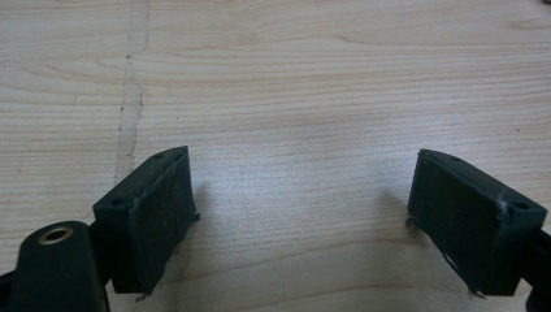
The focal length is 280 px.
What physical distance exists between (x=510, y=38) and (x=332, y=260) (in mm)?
192

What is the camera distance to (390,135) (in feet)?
0.514

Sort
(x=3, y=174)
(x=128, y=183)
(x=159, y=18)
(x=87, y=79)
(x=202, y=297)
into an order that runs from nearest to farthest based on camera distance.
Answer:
1. (x=128, y=183)
2. (x=202, y=297)
3. (x=3, y=174)
4. (x=87, y=79)
5. (x=159, y=18)

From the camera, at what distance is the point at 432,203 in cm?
9.3

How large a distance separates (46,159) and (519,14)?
0.313 metres

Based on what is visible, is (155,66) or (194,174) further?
(155,66)

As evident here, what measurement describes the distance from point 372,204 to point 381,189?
1.0cm

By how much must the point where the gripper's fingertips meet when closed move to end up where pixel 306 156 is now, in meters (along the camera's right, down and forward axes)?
(0.007, -0.007, 0.037)

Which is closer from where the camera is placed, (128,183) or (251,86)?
(128,183)

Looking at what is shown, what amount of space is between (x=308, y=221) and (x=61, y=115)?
149 mm

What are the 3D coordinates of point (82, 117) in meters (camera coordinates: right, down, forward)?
(-0.109, -0.022, 0.158)

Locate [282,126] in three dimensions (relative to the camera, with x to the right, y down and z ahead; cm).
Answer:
(0.4, -1.6, 15.8)

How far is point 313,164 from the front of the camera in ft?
0.489

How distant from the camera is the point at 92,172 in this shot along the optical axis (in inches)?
5.69

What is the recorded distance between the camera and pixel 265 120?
0.159 metres

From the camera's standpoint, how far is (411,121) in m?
0.161

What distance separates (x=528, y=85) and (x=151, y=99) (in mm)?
228

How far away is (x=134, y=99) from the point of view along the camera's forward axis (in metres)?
0.163

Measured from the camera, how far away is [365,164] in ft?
0.491

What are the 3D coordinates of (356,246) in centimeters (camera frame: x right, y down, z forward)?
(3.8, 4.2, 13.3)

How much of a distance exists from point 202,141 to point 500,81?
184 mm

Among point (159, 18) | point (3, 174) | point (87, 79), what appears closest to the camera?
point (3, 174)

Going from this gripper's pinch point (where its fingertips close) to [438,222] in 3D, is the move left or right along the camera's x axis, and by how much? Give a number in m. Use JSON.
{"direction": "right", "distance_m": 0.043}

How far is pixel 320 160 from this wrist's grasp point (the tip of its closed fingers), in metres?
0.039

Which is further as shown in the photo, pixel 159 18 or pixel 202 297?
pixel 159 18

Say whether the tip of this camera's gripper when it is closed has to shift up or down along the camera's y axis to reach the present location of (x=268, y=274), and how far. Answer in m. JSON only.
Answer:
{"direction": "down", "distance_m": 0.046}

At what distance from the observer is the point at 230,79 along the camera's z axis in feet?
0.558
